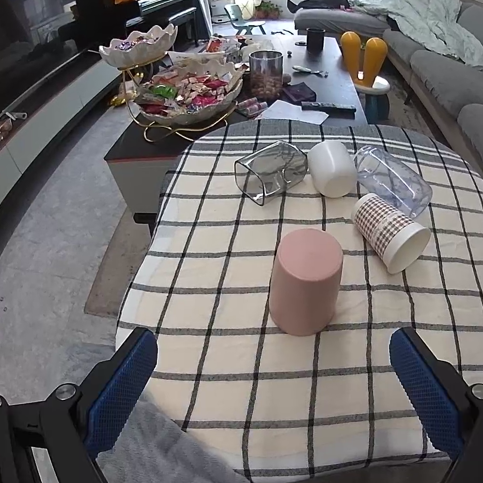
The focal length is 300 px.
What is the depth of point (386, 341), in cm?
31.1
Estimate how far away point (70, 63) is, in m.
1.460
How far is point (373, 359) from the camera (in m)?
0.299
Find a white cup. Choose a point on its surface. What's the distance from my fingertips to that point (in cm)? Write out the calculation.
Where the fingertips would meet: pixel (272, 325), depth ≈ 13.1 cm
White cup: pixel (331, 167), depth ≈ 40.4 cm
Forward = object depth - fingertip depth = 40.4 - 13.1 = 27.3 cm
Right of the fingertips ≈ 8.3 cm
Down from the fingertips ≈ -14.8 cm
Total distance = sqrt(forward^2 + right^2 + down^2) = sqrt(27.3^2 + 8.3^2 + (-14.8)^2) = 32.1 cm
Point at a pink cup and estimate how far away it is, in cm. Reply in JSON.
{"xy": [306, 283], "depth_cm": 24.4}
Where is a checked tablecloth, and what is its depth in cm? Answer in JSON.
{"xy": [445, 306], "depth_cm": 33.3}
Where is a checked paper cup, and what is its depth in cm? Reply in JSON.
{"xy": [390, 232], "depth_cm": 33.3}
